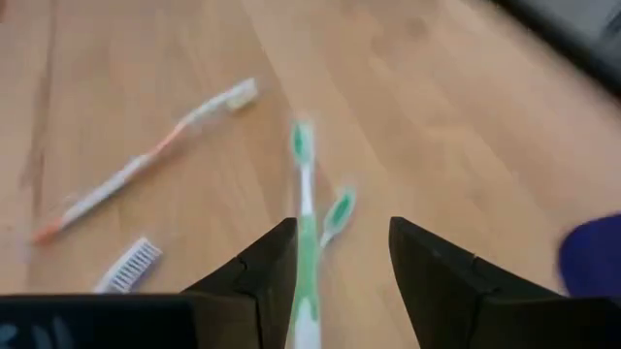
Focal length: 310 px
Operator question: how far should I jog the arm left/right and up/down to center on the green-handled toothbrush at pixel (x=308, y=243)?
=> The sideways and vertical offset from the gripper's axis to the green-handled toothbrush at pixel (x=308, y=243) is 0.5 in left and 2.2 in down.
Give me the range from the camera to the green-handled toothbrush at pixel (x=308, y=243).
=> Seen from the camera, the green-handled toothbrush at pixel (x=308, y=243) lies at a depth of 8.0 in.
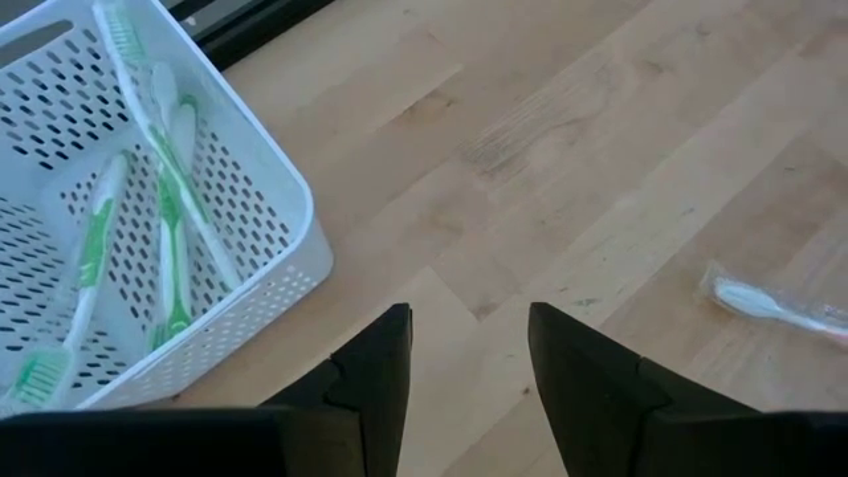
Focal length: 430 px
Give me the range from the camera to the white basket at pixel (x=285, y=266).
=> Seen from the camera, the white basket at pixel (x=285, y=266) lies at a depth of 7.3 in.
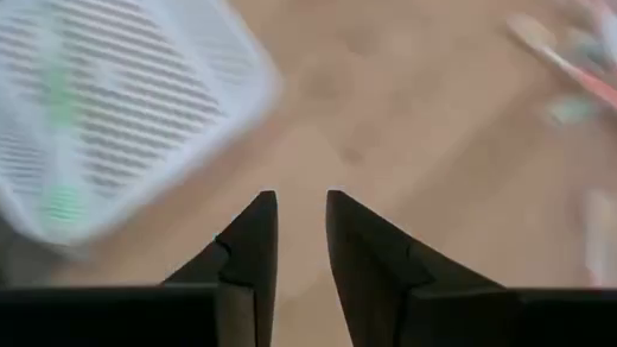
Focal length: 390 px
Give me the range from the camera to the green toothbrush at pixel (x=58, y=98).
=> Seen from the camera, the green toothbrush at pixel (x=58, y=98) lies at a depth of 10.6 in.
